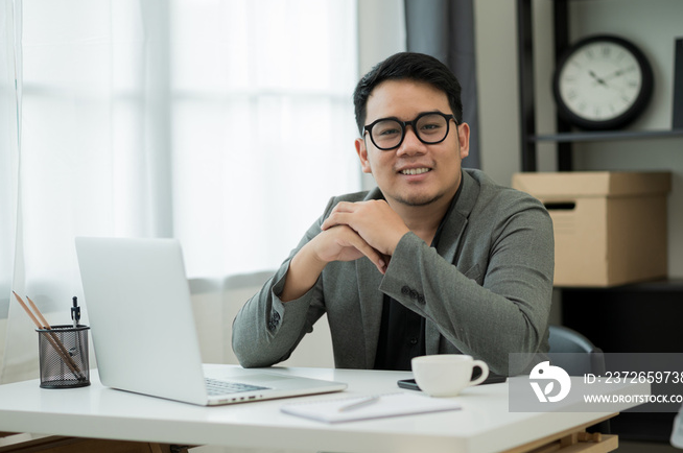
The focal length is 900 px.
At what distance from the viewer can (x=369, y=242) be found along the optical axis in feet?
5.26

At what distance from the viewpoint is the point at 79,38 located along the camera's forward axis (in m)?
2.09

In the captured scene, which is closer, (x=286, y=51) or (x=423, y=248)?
(x=423, y=248)

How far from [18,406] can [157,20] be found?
46.7 inches

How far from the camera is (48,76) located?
2.03 meters

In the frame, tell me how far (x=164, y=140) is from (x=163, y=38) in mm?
259

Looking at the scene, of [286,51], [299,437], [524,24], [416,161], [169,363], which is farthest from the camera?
[524,24]

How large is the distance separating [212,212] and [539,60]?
5.52ft

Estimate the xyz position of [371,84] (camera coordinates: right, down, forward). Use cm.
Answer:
(6, -30, 190)

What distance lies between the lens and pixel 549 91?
3528 millimetres

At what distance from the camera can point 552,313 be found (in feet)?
11.3

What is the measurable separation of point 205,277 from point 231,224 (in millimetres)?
171

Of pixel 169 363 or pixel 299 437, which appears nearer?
pixel 299 437

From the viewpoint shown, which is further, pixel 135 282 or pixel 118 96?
pixel 118 96

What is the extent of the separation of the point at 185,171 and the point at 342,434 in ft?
4.54

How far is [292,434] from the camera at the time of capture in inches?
44.3

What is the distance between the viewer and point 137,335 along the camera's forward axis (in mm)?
1411

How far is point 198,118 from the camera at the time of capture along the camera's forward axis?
2399 millimetres

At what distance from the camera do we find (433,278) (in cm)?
150

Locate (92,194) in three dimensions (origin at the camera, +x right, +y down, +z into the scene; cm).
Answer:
(-58, -7, 211)

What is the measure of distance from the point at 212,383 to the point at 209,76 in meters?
1.15

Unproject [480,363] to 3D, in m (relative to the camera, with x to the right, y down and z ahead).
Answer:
(0.20, 0.20, 1.32)

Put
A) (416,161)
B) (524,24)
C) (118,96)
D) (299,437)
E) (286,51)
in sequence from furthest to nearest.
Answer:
1. (524,24)
2. (286,51)
3. (118,96)
4. (416,161)
5. (299,437)
